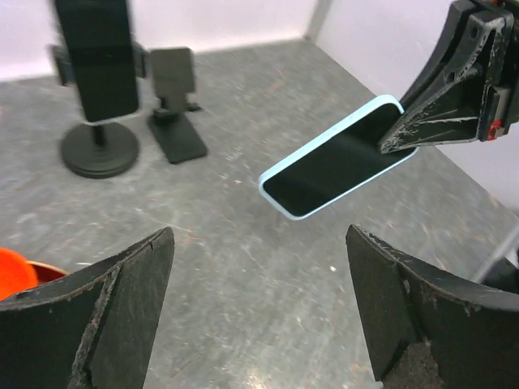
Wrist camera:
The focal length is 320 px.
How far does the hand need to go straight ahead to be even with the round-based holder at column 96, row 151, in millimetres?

268 mm

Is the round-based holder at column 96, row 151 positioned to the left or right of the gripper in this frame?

Left

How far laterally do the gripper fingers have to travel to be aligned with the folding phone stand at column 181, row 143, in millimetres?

Left: 137 mm

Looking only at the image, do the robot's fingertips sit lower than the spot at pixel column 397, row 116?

Yes

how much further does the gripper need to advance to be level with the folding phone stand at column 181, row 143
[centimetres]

32.7 cm

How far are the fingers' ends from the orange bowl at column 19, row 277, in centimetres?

31.2 cm

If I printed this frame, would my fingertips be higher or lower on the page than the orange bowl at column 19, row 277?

Higher

